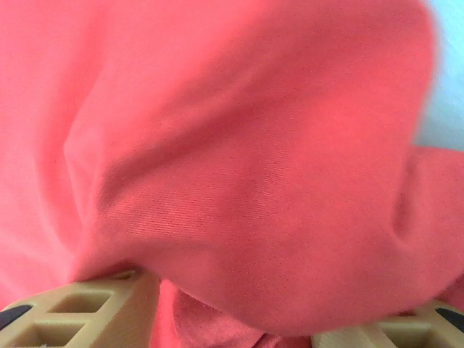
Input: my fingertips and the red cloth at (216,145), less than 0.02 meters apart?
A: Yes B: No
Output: B
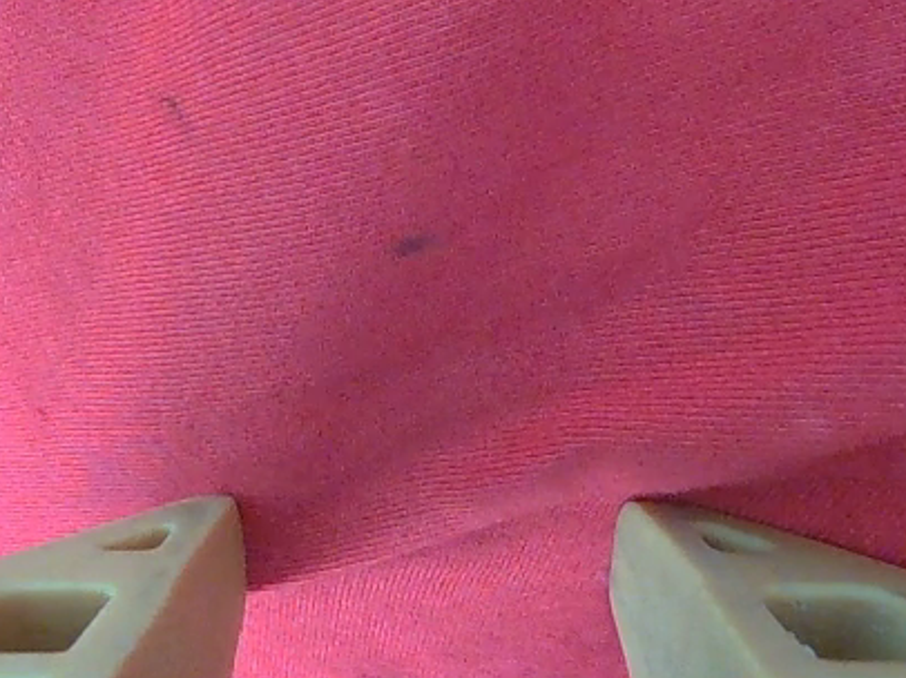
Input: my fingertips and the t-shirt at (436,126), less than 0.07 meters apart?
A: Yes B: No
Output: A
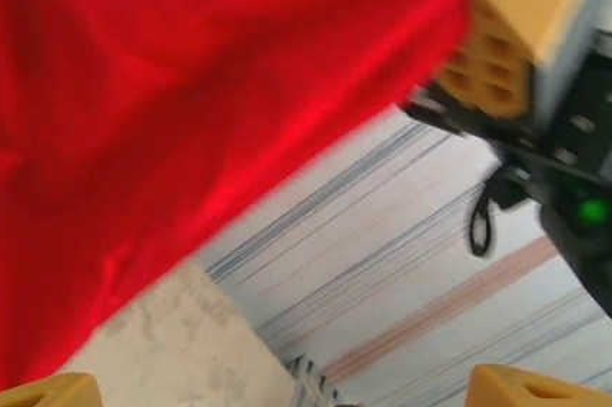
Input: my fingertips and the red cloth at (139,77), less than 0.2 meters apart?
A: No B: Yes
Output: B
